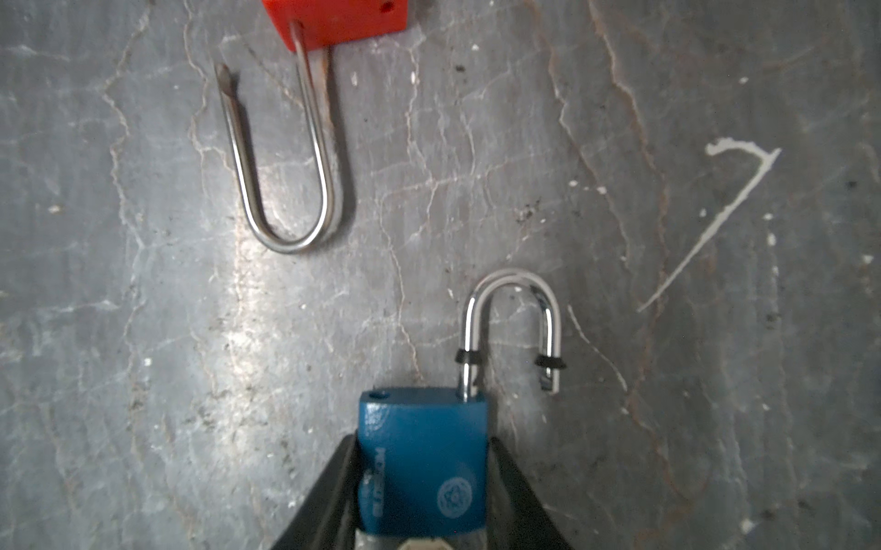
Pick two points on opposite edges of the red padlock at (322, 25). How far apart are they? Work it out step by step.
Physical size ~ 3.8 cm
Opposite edges: (275, 25), (405, 25)
Apparent size = 405 - 275 = 130 px
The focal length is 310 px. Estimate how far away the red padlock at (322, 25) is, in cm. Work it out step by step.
Depth = focal length * physical size / apparent size = 310 * 3.8 / 130 = 9.1 cm
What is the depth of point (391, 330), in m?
0.099
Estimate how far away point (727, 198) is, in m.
0.103
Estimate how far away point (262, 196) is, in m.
0.098
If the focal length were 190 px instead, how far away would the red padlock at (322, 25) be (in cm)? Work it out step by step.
Depth = focal length * physical size / apparent size = 190 * 3.8 / 130 = 5.6 cm
